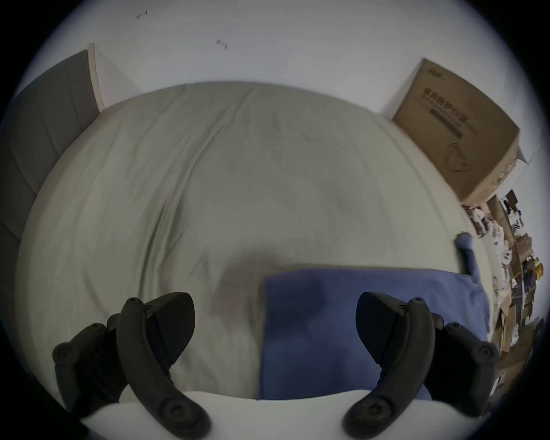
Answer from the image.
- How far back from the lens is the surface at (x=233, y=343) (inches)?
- 3.8 inches
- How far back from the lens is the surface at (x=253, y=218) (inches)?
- 6.2 inches
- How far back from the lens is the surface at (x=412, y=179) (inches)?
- 11.4 inches
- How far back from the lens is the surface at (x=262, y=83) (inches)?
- 18.5 inches
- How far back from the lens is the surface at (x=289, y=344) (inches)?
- 4.0 inches
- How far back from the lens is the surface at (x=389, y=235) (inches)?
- 7.1 inches
